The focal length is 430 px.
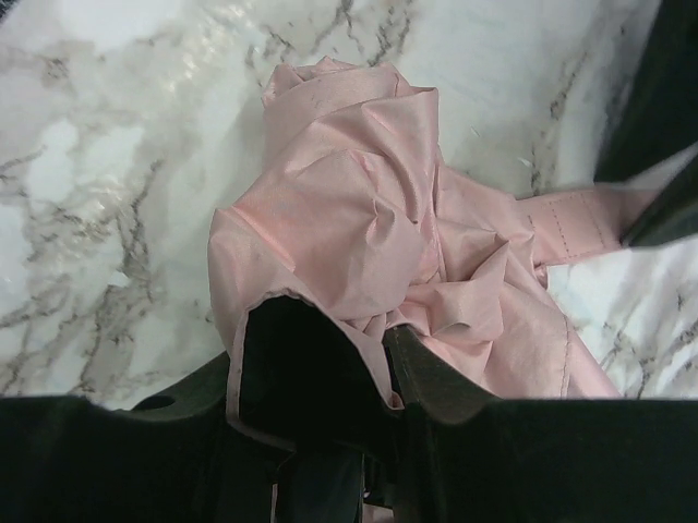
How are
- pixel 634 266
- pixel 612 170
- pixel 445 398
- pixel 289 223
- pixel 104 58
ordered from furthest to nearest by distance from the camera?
pixel 634 266, pixel 612 170, pixel 104 58, pixel 289 223, pixel 445 398

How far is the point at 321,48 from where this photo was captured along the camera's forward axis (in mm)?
155

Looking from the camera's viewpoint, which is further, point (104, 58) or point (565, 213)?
point (565, 213)

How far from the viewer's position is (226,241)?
94mm

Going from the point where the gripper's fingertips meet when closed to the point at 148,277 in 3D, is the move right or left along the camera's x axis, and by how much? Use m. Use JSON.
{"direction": "left", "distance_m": 0.067}

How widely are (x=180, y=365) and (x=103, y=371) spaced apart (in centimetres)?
2.7

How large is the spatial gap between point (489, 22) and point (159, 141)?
0.438 feet

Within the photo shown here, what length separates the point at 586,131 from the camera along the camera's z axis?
0.184m

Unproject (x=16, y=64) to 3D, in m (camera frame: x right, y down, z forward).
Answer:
(-0.107, -0.064, 0.135)

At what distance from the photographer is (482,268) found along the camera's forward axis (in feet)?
0.440

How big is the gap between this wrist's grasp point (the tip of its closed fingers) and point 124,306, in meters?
0.076

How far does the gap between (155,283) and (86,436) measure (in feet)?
0.436

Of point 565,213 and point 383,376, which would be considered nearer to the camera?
point 383,376

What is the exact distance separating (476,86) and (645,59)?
60mm

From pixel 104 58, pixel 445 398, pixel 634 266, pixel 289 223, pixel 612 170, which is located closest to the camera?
pixel 445 398

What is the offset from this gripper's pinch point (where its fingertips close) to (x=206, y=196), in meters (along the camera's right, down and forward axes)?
(-0.046, -0.044, 0.005)

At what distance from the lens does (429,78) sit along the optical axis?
16.5 cm

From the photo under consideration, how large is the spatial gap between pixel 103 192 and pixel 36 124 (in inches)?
1.12

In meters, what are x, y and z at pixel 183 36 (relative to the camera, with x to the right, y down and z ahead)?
(-0.057, -0.078, 0.145)

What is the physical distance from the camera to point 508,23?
0.169 meters

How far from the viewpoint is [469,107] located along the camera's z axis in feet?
0.561

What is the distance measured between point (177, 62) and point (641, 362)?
0.245 metres

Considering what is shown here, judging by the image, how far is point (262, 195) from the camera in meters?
0.100

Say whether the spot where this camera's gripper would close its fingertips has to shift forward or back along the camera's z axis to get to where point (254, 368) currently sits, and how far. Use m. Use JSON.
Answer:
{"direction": "back", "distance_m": 0.062}

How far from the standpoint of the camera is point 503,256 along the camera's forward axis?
0.135 metres

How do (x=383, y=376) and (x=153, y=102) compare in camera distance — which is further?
(x=153, y=102)

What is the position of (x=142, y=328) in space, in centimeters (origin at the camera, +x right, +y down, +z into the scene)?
(-7.7, 2.4, 15.6)
